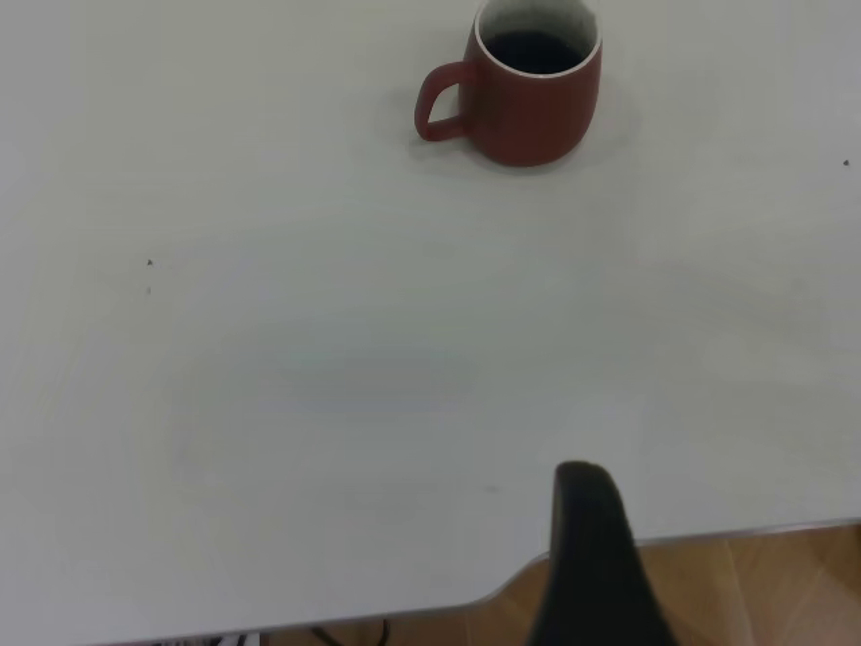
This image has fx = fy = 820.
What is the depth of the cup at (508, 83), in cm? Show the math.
Actual size ≈ 11.2 cm
Edges: (423, 83), (597, 83)
Size in pixels = 597 - 423 = 174 px
Distance = focal length × actual size / size in pixels = 820 × 11.2 / 174 = 52.8 cm
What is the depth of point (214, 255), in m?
0.542
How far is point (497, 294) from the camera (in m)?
0.530
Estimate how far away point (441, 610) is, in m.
0.447
